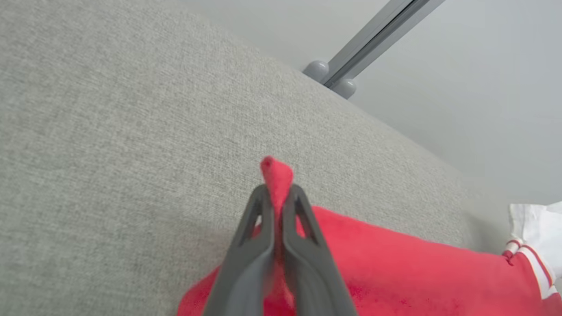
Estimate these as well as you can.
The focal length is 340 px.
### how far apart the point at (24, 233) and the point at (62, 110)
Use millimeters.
Around 58 mm

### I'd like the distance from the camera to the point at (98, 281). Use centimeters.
Around 12.0 cm

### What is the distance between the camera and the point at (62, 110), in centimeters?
Around 14.8 cm

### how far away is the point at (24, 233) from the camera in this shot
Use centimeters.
Around 11.5 cm

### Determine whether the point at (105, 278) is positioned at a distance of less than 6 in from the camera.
Yes

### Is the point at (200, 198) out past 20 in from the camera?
No

